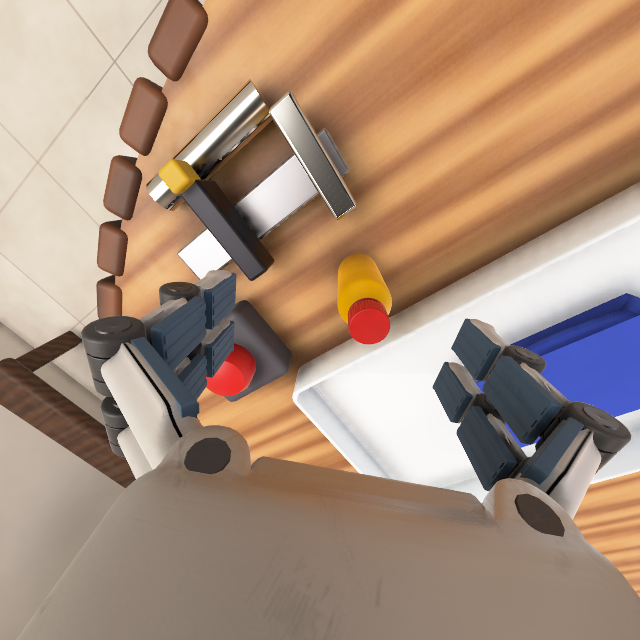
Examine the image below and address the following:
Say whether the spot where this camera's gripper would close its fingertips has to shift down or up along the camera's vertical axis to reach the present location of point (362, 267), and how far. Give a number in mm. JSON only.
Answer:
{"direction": "up", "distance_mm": 50}

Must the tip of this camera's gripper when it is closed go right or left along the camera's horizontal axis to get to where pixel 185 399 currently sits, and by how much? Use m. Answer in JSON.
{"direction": "left", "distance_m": 0.043}

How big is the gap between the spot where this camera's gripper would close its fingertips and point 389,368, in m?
0.189

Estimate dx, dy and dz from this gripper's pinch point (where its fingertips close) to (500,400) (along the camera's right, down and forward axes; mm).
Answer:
(58, 24, -44)

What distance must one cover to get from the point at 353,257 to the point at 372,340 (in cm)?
10.8

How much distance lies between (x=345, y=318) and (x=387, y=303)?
0.032 meters

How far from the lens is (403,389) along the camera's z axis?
0.329 meters

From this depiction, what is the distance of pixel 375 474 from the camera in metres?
0.363

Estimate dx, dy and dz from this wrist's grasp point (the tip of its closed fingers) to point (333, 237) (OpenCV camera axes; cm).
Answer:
(0.1, -8.8, 11.0)

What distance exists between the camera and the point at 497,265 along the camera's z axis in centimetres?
24.4

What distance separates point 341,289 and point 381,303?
0.035 metres

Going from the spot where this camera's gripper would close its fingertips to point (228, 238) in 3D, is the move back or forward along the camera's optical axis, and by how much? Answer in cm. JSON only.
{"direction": "forward", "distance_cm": 6.9}

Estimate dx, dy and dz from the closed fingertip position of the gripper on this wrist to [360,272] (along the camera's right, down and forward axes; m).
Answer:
(0.019, -0.044, 0.054)

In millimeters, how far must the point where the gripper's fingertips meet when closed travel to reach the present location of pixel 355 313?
20

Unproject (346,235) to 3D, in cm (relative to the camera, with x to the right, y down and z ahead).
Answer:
(2.6, -8.2, 25.6)

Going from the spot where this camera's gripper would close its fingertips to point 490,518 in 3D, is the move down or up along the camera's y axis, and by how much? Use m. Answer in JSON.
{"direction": "down", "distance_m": 0.028}

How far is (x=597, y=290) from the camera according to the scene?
260 millimetres

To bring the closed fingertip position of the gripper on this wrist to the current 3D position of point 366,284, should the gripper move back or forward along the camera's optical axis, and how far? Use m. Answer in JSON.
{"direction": "forward", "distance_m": 0.036}

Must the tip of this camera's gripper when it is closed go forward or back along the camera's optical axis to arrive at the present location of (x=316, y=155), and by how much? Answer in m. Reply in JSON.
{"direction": "forward", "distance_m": 0.040}

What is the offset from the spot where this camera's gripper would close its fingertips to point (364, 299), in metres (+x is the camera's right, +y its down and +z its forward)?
(0.017, -0.021, 0.025)
